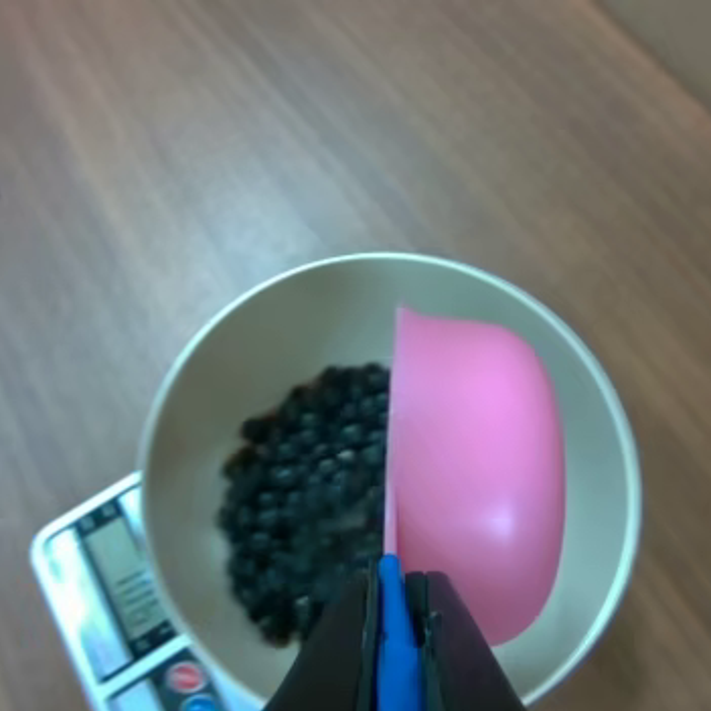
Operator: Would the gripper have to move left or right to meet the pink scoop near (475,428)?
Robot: right
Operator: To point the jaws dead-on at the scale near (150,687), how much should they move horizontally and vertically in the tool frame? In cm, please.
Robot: It's 10.2 centimetres left and 16.0 centimetres down.
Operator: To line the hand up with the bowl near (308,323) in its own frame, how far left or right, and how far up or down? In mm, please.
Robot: It's 39 millimetres left and 28 millimetres down in the gripper's frame.
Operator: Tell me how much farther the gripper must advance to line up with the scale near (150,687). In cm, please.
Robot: 11.5 centimetres in the pointing direction.
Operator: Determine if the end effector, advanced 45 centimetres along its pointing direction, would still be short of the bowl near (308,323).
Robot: No
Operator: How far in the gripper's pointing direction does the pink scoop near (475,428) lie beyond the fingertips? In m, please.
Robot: Around 0.036 metres to go.
